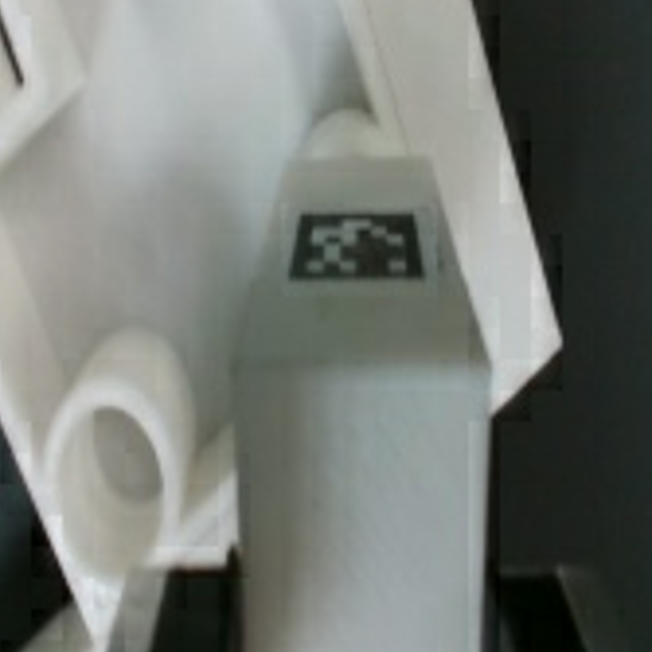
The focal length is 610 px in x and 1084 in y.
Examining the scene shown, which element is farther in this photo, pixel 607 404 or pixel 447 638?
pixel 607 404

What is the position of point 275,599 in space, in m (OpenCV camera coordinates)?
(-0.006, 0.019, 0.077)

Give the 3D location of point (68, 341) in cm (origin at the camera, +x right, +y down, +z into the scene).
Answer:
(-7.5, 0.3, 18.0)

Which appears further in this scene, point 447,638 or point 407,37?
point 407,37

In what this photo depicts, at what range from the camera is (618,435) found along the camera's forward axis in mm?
189

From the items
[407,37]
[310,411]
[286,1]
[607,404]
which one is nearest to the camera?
[310,411]

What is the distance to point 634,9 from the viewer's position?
171mm

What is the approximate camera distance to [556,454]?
19.0 centimetres

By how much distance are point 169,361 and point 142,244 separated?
0.81 inches

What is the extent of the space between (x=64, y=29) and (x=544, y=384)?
14.8 centimetres

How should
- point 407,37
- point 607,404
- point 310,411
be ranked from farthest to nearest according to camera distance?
1. point 607,404
2. point 407,37
3. point 310,411

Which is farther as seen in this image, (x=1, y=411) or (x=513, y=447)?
(x=513, y=447)

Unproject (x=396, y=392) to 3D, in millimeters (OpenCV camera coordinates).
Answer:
(8, 4, 72)

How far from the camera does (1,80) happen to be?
155mm

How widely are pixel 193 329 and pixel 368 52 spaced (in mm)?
71

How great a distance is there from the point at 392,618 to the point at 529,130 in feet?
0.395

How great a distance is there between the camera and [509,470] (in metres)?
0.190

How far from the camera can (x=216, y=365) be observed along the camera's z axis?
7.15 inches

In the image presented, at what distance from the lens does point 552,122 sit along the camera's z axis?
0.174 metres

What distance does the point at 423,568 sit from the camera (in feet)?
0.249

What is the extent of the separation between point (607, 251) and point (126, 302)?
140 mm

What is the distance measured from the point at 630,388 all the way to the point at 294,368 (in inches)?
5.90

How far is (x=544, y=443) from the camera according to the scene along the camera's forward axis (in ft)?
0.620
